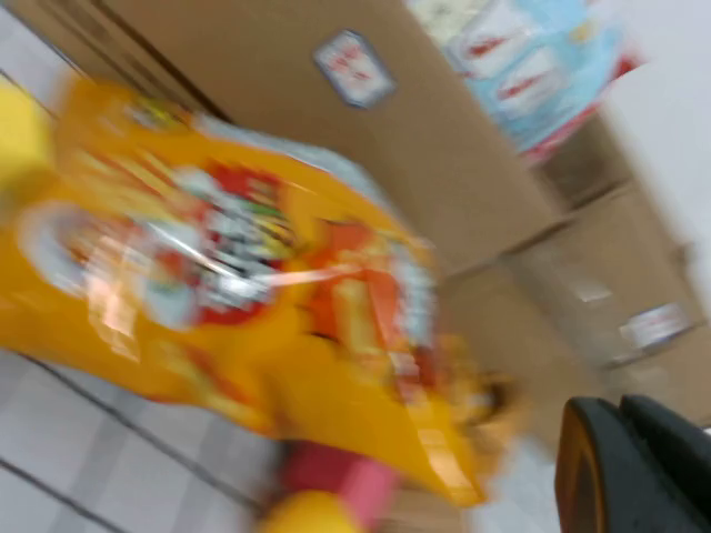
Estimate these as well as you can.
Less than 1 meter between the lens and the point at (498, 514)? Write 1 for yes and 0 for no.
1

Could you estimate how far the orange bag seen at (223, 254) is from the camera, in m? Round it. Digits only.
0.27

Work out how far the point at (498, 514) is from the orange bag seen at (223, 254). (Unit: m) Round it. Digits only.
0.36

